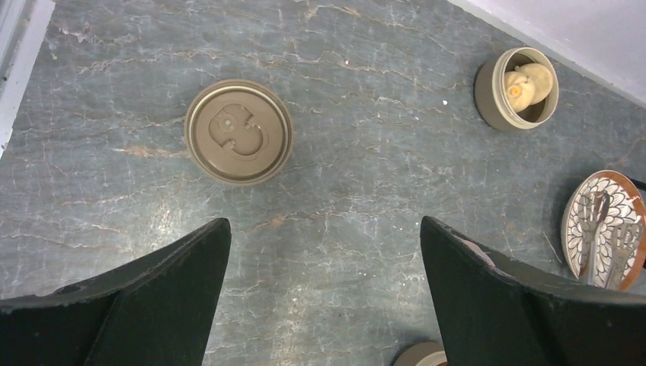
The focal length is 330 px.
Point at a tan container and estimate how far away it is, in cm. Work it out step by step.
Location: (499, 114)
Endpoints: (474, 93), (558, 85)
Apparent size = sqrt((558 - 474)^2 + (93 - 85)^2) = 84 px
Actual size ≈ 12.6 cm
Distance = focal length * actual size / apparent size = 330 * 12.6 / 84 = 49.5 cm
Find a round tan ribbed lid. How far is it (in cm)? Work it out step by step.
Location: (238, 131)
Endpoints: (185, 132), (292, 132)
Apparent size = 292 - 185 = 107 px
Actual size ≈ 11.5 cm
Distance = focal length * actual size / apparent size = 330 * 11.5 / 107 = 35.5 cm
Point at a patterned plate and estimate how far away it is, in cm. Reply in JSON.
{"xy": [626, 211], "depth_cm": 57.4}
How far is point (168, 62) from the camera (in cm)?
35.2
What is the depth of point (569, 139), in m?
0.561
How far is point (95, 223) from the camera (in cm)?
32.7
